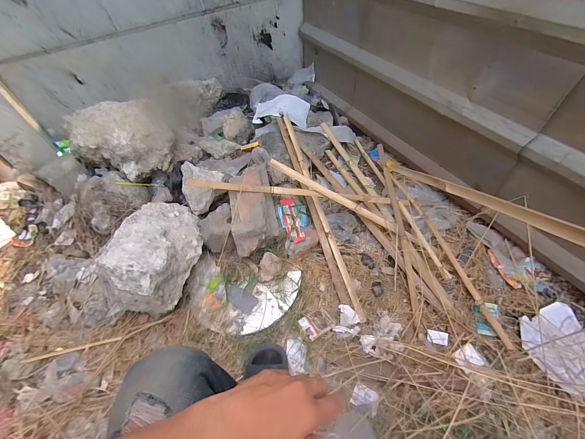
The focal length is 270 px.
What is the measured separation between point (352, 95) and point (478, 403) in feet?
3.940

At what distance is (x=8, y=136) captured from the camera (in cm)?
107.8

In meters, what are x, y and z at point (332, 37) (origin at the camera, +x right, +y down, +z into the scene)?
(0.179, -0.809, 1.189)

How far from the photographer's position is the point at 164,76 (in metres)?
1.218

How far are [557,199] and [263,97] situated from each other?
121.2 centimetres

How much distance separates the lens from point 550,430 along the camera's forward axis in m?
0.618

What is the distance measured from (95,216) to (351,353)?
0.953 metres

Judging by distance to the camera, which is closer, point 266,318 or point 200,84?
point 266,318

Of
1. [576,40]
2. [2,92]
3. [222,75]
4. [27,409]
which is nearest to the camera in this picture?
[576,40]

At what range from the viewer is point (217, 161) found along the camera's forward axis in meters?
1.140

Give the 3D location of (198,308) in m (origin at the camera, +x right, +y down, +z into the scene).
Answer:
(-0.298, 0.282, 0.848)

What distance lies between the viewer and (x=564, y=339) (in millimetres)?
684

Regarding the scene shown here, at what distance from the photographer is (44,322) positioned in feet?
2.667

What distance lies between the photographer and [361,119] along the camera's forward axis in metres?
1.258

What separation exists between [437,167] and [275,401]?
39.50 inches

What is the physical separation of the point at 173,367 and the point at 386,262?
739 mm

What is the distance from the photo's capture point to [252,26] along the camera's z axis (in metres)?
1.272

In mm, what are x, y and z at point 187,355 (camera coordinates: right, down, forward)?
(-136, 175, 344)

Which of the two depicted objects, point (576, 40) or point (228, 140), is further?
point (228, 140)

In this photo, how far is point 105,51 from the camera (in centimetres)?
108.7

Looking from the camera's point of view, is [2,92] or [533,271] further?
[2,92]

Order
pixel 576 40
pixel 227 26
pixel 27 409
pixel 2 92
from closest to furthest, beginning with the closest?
pixel 576 40
pixel 27 409
pixel 2 92
pixel 227 26

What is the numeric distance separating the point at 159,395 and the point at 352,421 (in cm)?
56.4
